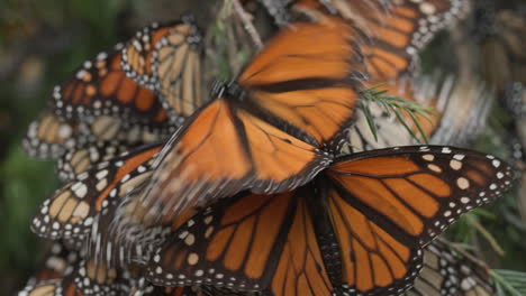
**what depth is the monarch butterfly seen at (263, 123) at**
26.6 cm.

